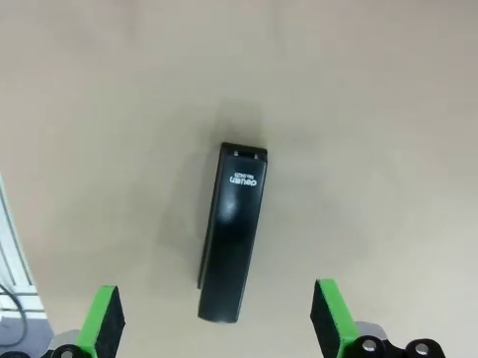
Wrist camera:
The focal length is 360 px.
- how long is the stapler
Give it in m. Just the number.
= 0.118
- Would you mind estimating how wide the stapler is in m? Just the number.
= 0.030
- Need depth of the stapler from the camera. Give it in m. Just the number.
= 0.223
